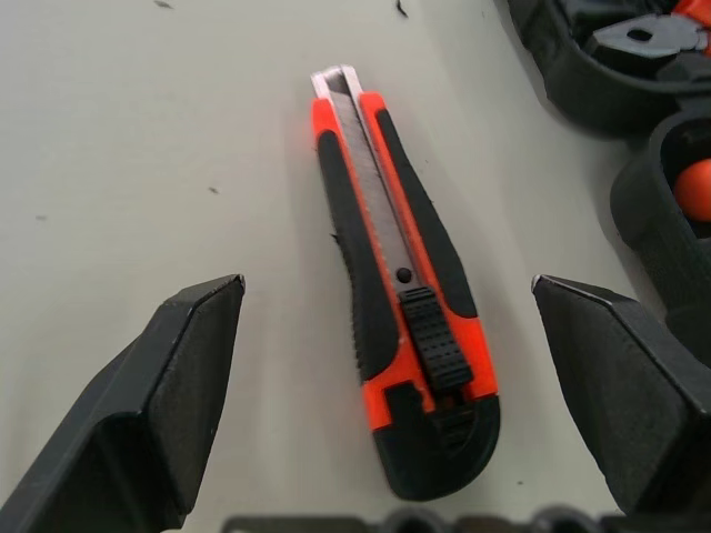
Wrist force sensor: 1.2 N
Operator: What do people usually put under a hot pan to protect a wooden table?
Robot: A trivet or heat mat
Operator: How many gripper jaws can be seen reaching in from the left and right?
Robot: Two gripper jaws can be seen.
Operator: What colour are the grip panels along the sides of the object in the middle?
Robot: The grip panels are black.
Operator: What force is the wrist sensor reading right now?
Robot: The wrist force sensor reads 1.2 N.
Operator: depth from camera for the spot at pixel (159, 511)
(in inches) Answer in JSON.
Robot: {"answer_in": 2.6}
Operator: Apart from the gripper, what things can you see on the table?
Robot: There is a utility knife, and a compartmented case holding what look like pliers and a rounded orange item.
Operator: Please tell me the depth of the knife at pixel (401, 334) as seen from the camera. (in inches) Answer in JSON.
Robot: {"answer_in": 4.9}
